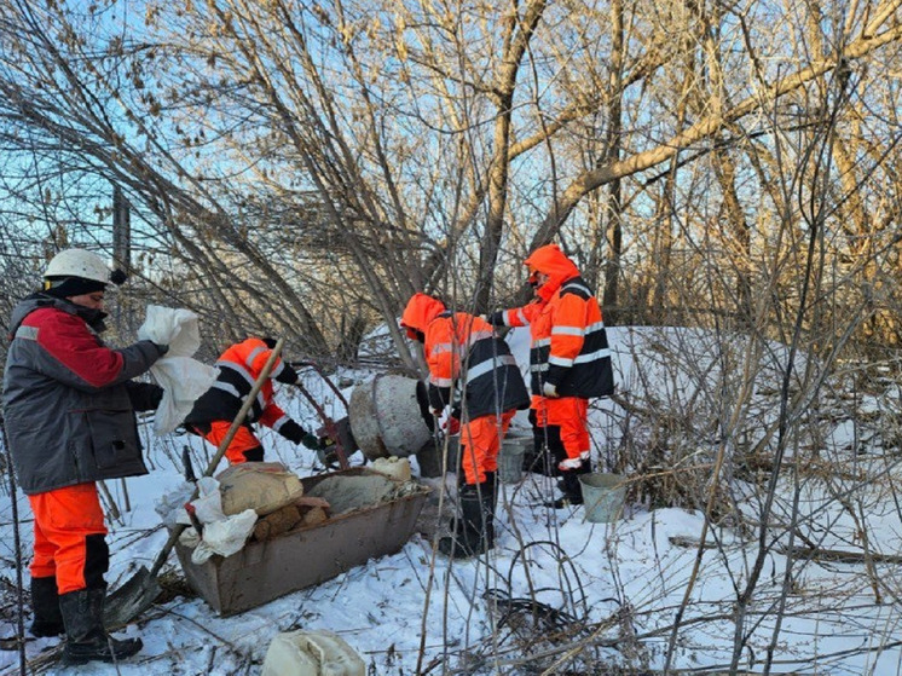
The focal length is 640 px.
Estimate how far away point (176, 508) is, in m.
3.543
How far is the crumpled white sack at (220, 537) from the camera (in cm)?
319.7
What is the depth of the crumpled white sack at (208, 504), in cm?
325.2
